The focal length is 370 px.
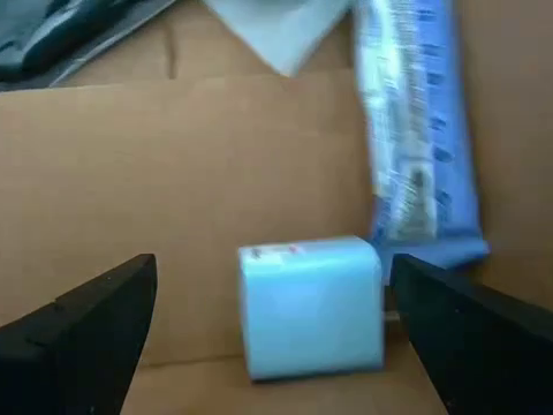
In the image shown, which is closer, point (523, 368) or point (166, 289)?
point (523, 368)

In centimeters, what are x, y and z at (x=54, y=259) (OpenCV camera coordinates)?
(-8.3, 2.0, 13.3)

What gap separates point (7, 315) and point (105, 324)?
0.092m

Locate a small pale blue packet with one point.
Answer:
(312, 304)

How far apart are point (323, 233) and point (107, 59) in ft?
0.346

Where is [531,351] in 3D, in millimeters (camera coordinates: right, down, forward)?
(42, 24, 66)

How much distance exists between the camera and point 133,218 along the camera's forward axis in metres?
0.138

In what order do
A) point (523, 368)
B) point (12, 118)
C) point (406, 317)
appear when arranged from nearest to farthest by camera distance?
point (523, 368) → point (406, 317) → point (12, 118)

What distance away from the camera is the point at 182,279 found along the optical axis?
0.143 meters

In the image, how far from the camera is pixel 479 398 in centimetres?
7.8

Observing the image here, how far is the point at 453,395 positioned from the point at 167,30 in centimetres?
14.3

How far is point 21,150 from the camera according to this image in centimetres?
12.9

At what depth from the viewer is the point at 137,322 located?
0.088 metres

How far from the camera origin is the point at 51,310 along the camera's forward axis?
2.59 inches

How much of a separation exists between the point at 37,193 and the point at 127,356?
0.272ft

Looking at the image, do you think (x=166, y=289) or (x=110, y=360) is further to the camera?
(x=166, y=289)

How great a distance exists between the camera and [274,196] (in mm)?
147

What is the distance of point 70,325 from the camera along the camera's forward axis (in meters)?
0.061
